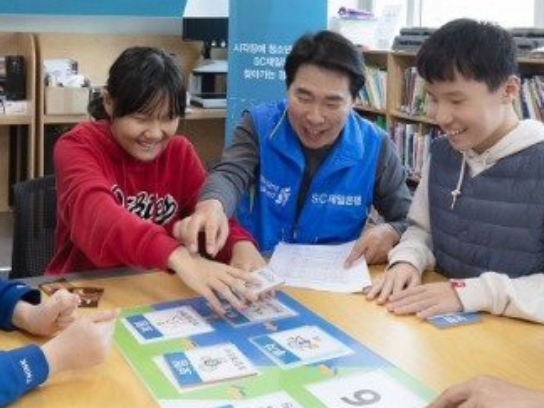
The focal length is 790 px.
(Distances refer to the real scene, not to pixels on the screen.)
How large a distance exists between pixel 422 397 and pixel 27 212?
4.69 ft

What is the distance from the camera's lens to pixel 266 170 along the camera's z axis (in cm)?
223

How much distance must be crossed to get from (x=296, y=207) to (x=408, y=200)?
325 millimetres

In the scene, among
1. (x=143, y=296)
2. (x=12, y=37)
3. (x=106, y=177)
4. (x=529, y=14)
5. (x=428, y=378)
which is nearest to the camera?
(x=428, y=378)

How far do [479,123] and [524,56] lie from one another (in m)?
2.21

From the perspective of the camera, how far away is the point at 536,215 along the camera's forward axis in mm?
1708

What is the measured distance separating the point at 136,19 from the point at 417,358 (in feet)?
16.6

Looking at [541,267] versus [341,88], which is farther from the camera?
[341,88]

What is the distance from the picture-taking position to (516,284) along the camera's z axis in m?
1.60

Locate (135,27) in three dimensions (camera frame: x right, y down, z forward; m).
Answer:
(-1.04, -1.35, 6.01)

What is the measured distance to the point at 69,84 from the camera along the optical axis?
5.29m

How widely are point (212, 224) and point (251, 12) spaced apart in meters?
3.15

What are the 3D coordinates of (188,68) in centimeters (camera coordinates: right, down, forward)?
(-63, -104, 604)

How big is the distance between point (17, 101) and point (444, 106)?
4.03 m

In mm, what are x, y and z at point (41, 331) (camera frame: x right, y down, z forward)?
(-423, 233, 1462)

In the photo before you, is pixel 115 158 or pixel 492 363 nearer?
pixel 492 363

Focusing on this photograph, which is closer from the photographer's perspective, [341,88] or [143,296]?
[143,296]

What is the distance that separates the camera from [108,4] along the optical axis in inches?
213

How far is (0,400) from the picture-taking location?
45.0 inches

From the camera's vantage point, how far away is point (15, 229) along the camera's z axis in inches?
90.3

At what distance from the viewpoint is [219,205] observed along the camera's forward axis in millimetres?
1908

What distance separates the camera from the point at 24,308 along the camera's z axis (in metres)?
1.48

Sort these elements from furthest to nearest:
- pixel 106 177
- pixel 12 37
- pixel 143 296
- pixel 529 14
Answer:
pixel 12 37, pixel 529 14, pixel 106 177, pixel 143 296
